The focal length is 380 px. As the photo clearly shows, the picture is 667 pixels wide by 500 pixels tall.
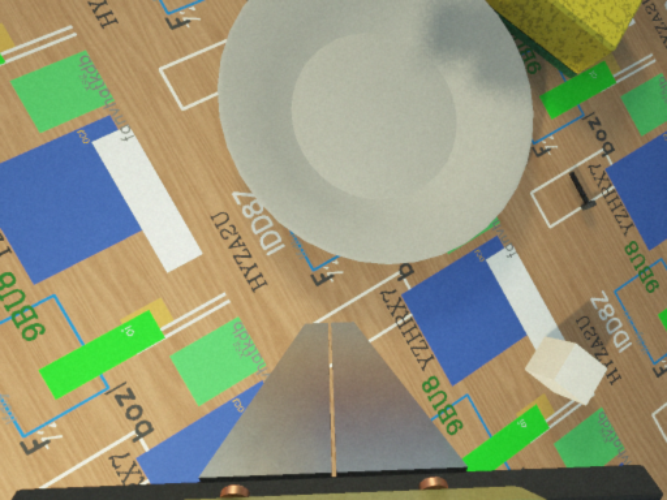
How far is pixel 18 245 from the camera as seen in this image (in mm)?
215

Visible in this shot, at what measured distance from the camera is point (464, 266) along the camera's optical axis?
260 millimetres

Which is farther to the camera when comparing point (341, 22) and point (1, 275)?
point (341, 22)

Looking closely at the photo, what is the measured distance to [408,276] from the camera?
25.2cm

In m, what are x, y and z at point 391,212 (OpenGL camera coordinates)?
(0.037, 0.024, -0.245)

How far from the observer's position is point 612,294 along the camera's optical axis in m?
0.277

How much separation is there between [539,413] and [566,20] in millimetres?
263

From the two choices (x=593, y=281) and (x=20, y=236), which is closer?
(x=20, y=236)

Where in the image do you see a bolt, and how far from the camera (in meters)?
(581, 193), 0.272 meters

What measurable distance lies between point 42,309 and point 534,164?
1.083ft

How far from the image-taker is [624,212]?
284 mm

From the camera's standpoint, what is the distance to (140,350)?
0.729ft

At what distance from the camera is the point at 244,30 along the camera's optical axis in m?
0.222

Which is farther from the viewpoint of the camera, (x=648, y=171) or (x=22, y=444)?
(x=648, y=171)

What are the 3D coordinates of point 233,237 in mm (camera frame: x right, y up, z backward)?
(-62, 8, -235)

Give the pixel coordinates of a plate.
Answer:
[377, 120]

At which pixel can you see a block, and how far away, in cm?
(566,369), 23.7 cm

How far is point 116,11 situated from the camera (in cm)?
23.3

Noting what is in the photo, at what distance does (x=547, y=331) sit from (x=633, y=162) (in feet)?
0.485

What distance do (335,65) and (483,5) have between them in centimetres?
10.4
